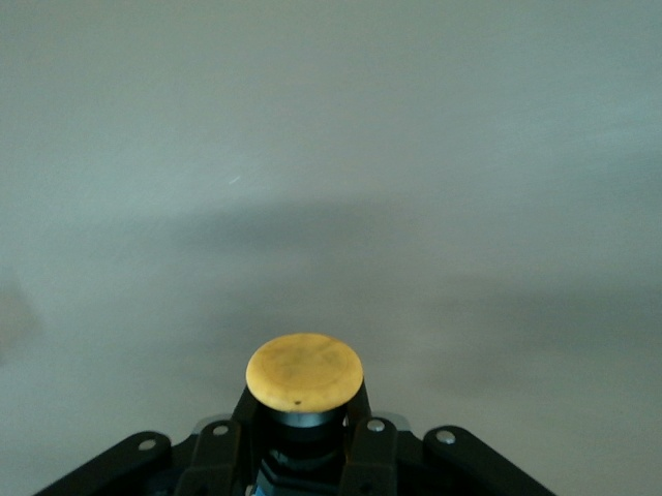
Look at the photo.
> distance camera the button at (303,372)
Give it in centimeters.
Roughly 13.3 centimeters.
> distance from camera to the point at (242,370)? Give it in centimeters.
Roughly 29.5 centimeters.
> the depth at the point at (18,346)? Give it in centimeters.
Roughly 34.0 centimeters.
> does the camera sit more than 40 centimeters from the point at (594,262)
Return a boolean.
False
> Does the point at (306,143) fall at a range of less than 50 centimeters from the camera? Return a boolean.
True
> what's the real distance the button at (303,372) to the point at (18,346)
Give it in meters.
Roughly 0.335 meters.
